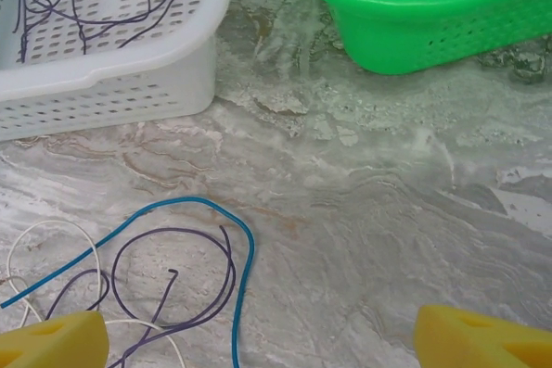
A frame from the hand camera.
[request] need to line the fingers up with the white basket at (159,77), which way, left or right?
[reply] Left
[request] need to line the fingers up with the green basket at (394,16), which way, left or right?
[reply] Right
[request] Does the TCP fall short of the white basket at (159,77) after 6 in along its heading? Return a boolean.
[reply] False
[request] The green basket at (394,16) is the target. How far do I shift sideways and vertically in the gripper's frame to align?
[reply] 0.059 m to the right, then 0.073 m up
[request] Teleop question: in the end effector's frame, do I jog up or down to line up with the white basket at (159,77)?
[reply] Up
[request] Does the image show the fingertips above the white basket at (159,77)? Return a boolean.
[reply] False
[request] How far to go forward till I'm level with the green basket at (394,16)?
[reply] 0.102 m
